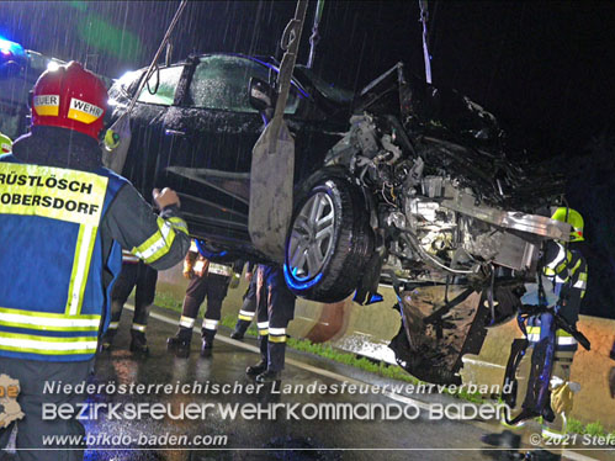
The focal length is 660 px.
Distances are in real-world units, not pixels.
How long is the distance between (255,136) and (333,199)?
1.15 metres

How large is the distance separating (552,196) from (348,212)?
145 centimetres

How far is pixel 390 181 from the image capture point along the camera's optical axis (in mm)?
4564

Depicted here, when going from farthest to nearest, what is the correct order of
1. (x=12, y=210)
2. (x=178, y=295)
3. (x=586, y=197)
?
(x=586, y=197) → (x=178, y=295) → (x=12, y=210)

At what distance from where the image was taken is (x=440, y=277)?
15.7ft

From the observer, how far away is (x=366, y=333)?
8.35 metres

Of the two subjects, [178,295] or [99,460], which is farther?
[178,295]

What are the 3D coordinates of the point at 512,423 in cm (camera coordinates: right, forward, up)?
(170, 546, -160)

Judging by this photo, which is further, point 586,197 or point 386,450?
point 586,197

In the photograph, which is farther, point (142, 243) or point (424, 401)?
point (424, 401)

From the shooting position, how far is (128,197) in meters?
2.76

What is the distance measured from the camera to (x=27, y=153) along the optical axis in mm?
2697

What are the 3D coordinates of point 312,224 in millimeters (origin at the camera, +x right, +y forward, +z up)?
(37, 4899, 41)

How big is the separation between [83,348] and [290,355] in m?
5.68

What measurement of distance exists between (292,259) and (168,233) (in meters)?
2.23

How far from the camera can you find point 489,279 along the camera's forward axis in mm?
4582

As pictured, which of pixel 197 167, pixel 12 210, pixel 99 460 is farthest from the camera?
pixel 197 167

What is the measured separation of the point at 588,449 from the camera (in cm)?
551

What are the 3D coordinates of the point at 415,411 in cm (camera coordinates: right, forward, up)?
(100, 610, -167)

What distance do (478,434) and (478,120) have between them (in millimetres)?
2643

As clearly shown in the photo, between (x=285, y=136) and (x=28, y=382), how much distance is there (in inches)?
111

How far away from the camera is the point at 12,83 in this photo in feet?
26.5

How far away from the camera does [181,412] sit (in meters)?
5.32
